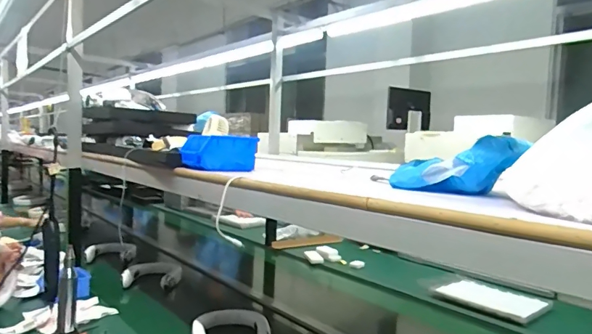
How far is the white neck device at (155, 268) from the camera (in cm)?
162.9
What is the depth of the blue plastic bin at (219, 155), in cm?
94.9
